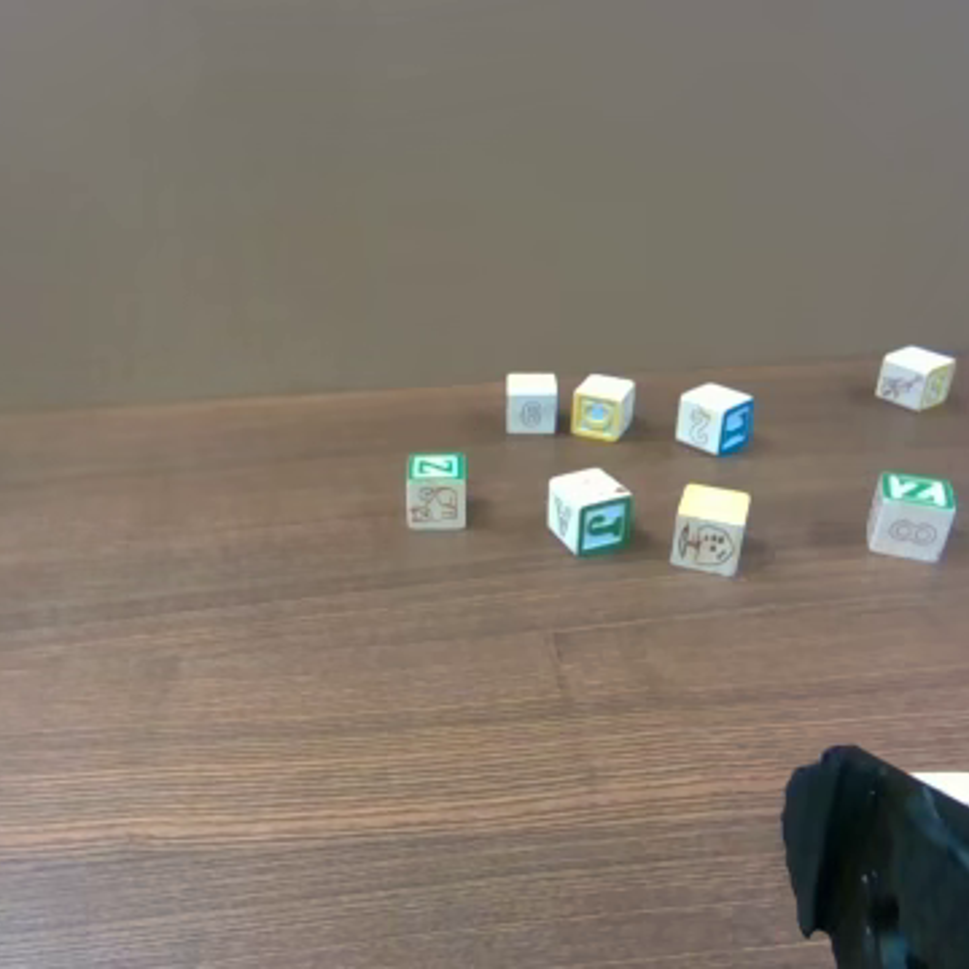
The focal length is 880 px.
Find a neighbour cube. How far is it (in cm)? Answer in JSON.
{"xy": [588, 496], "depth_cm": 42.7}
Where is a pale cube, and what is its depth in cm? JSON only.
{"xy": [706, 550], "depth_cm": 41.2}
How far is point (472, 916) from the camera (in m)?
0.268
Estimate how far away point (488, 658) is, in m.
0.372
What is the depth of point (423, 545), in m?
0.450
